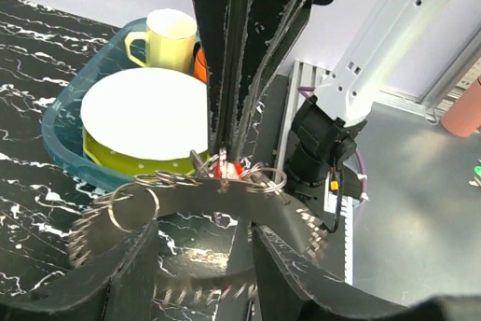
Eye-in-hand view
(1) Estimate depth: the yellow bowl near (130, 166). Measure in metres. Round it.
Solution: 0.47 m
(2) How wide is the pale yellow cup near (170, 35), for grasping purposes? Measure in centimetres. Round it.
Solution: 11 cm
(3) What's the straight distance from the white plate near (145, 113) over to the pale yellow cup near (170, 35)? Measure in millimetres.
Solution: 147 mm
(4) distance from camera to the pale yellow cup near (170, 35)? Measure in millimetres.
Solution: 577 mm
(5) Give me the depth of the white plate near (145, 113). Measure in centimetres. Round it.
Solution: 52 cm
